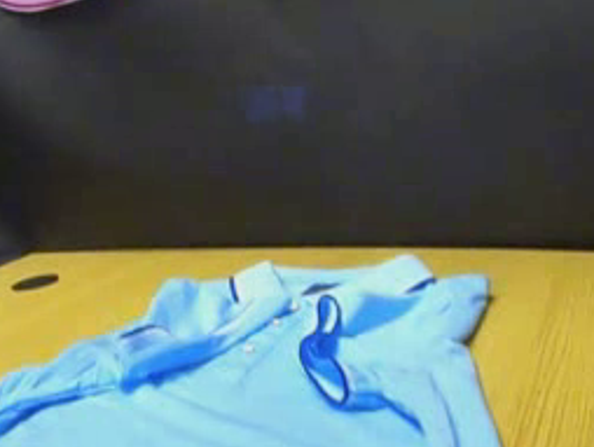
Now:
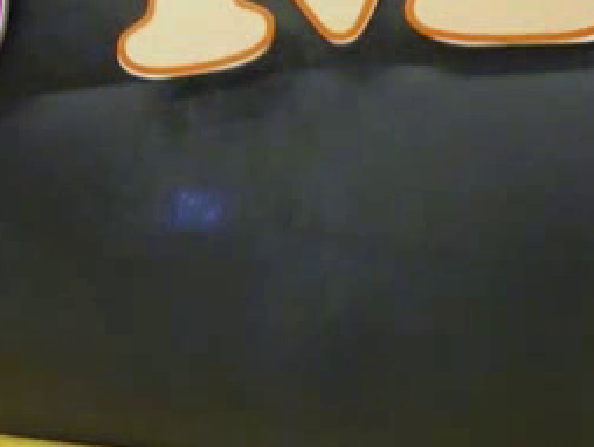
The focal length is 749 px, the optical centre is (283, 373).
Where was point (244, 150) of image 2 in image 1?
[329, 13]
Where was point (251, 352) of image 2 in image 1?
[340, 162]
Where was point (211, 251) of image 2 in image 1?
[307, 88]
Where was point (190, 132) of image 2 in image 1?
[288, 1]
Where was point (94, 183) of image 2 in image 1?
[215, 43]
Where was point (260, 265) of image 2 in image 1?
[345, 96]
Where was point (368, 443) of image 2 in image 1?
[433, 230]
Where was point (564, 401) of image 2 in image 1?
[580, 191]
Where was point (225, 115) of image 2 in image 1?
out of view
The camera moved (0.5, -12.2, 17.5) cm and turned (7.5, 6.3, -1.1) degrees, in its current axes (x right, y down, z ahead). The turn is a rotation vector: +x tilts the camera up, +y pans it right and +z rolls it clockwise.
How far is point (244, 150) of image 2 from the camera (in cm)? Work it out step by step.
Same point in image 1: (329, 13)
Lens distortion: too large to triangulate
Estimated depth ~ 50.8 cm
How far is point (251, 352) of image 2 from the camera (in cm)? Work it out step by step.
Same point in image 1: (340, 162)
Lens distortion: too large to triangulate
Estimated depth ~ 56.1 cm
